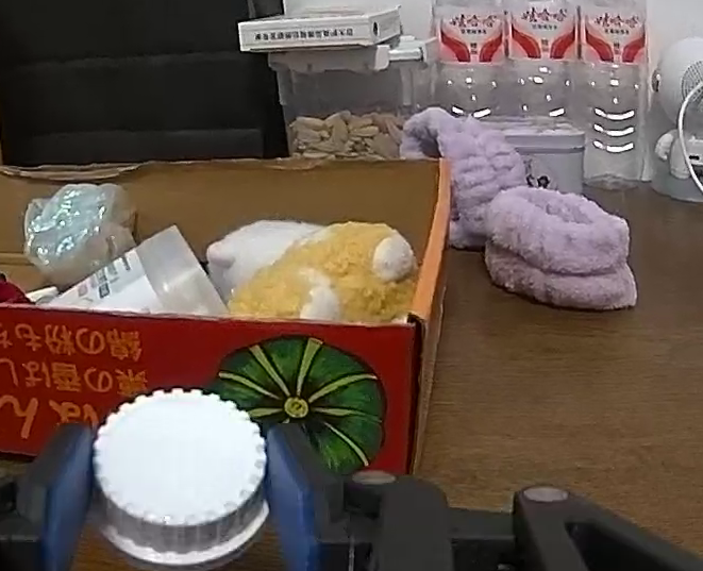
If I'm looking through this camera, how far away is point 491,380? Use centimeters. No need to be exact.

36 centimeters

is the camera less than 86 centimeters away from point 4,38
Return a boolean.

true

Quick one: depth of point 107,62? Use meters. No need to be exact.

0.62 meters

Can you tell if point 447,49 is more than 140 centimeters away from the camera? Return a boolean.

false

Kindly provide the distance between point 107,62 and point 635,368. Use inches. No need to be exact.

19 inches

